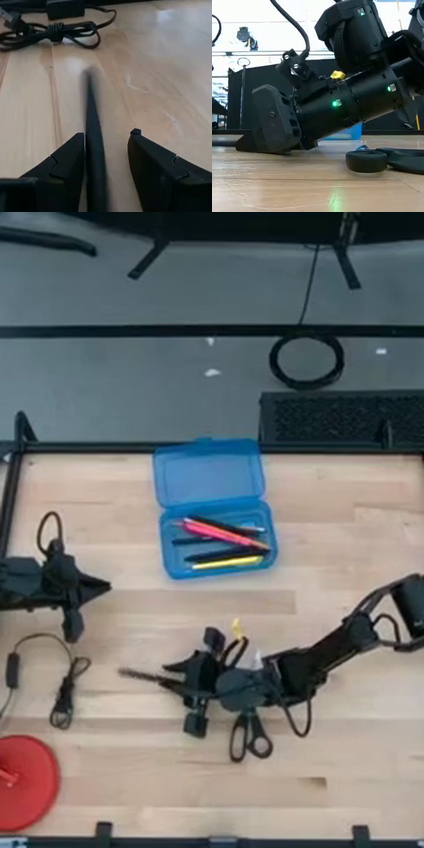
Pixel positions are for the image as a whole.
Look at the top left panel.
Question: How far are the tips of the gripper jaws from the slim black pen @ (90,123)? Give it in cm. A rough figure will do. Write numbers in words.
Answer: Two centimetres.

